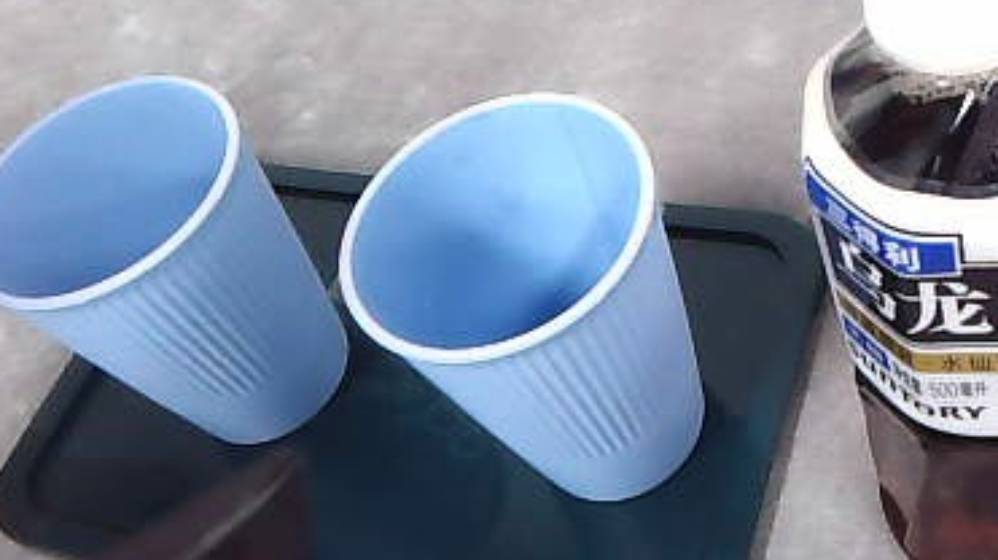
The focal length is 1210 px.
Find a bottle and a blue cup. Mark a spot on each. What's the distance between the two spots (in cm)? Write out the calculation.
Bottle: at (975, 152), depth ≈ 19.7 cm
Blue cup: at (127, 224), depth ≈ 38.6 cm
Offset across the image ≈ 22.4 cm
Depth offset = 38.6 - 19.7 = 18.9 cm
Distance = sqrt(offset across the image^2 + depth offset^2) = sqrt(22.4^2 + 18.9^2) = 29.3 cm
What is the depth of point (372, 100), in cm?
49.9
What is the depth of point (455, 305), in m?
0.34
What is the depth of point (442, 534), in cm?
37.0
